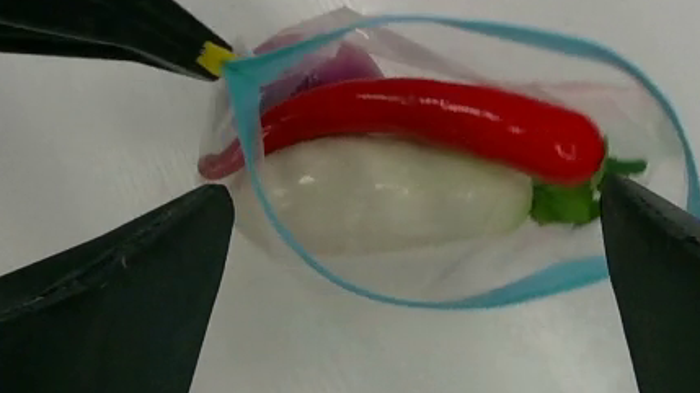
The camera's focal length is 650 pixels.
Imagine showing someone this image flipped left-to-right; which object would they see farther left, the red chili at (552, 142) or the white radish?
the red chili
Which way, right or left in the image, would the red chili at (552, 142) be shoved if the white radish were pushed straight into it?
right
